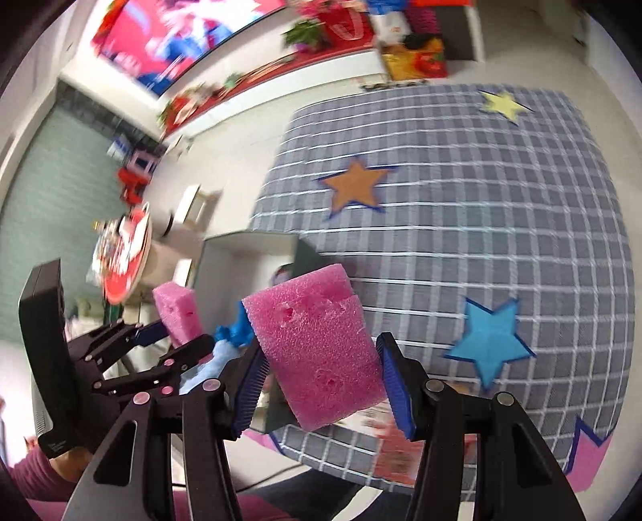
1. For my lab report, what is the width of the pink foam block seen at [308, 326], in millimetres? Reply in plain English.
Best guess: 47 mm.
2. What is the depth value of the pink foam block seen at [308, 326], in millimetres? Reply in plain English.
Around 107 mm.
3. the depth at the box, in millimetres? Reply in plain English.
Looks like 480 mm.
